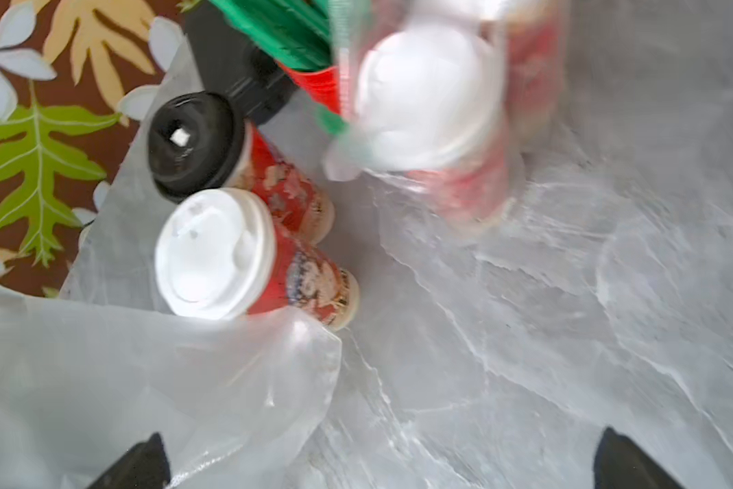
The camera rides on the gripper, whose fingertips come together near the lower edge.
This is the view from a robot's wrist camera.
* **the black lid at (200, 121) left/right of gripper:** left
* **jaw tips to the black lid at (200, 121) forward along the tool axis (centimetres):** 27.3
